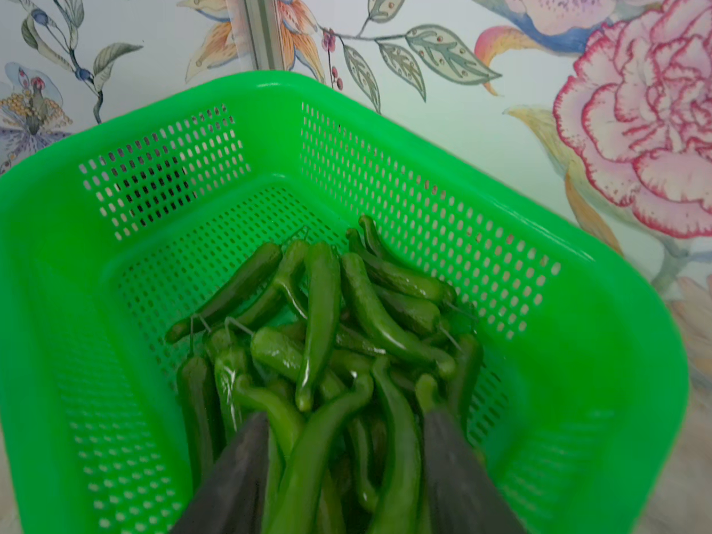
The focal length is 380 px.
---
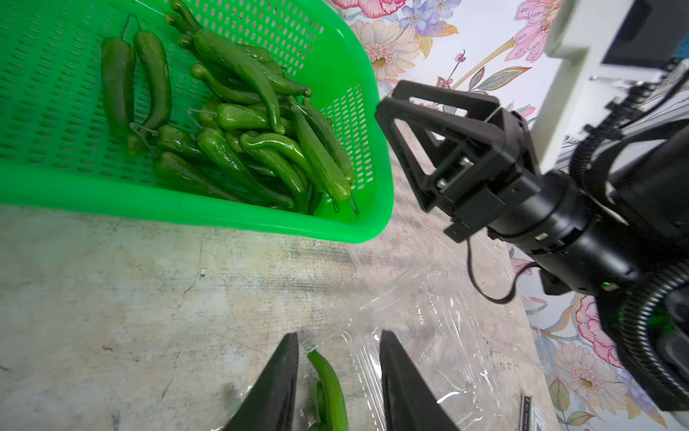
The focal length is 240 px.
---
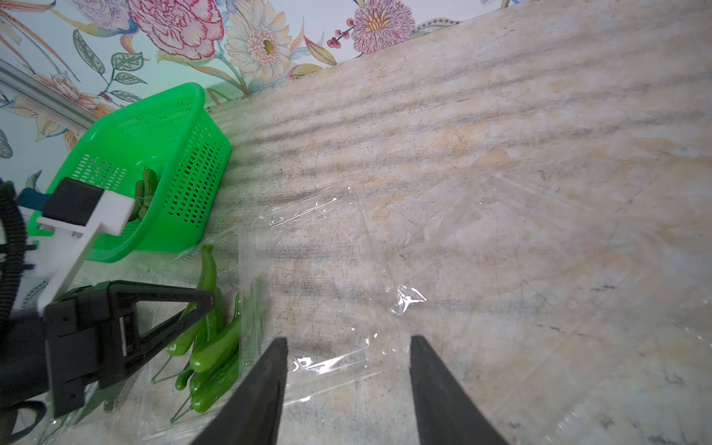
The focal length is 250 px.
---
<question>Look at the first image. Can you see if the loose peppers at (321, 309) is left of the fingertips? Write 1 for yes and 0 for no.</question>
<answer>1</answer>
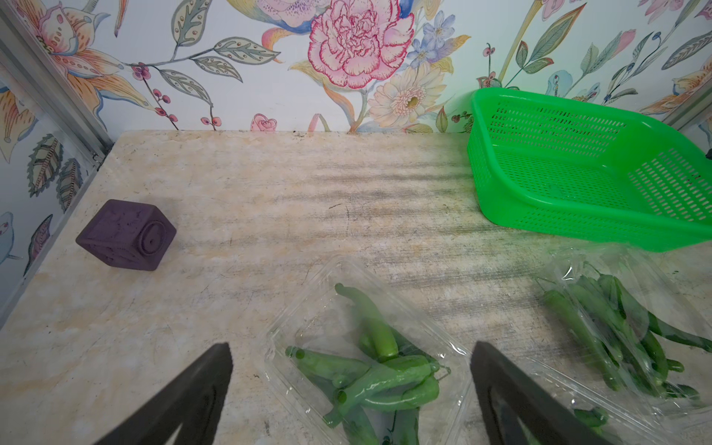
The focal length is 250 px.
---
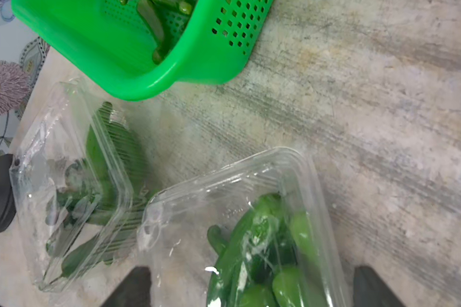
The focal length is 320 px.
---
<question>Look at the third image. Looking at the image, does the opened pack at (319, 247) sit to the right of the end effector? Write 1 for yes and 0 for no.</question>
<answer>0</answer>
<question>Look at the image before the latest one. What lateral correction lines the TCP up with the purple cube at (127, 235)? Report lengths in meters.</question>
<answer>About 0.242 m left, I think.</answer>
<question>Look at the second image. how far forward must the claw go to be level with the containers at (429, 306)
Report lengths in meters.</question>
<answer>I'd say 0.222 m.</answer>
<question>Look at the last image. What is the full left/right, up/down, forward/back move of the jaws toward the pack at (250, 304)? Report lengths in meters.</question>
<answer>Looks like 0.001 m left, 0.082 m down and 0.051 m forward.</answer>
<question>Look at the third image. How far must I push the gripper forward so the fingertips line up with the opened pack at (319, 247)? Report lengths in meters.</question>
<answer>Around 0.189 m to go.</answer>
